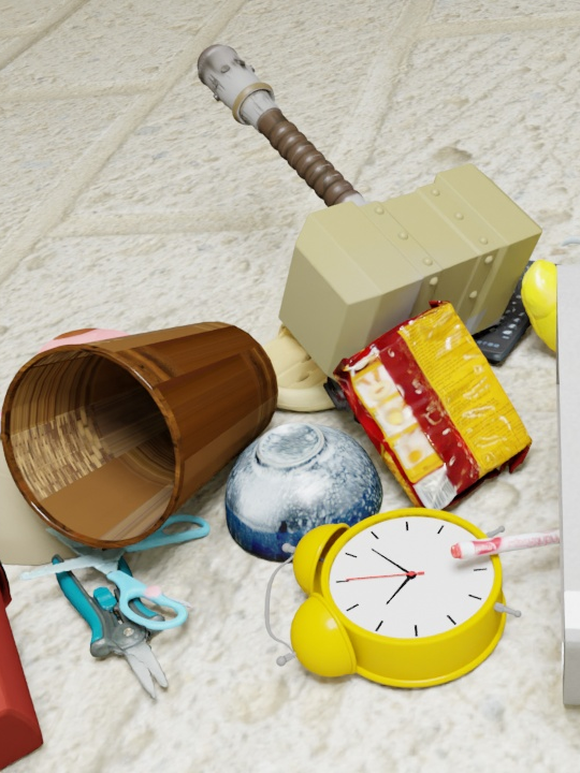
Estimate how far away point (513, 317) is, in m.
0.84
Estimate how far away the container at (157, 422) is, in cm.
68.7
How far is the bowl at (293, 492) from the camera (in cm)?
69.2
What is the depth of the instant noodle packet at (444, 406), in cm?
68.0
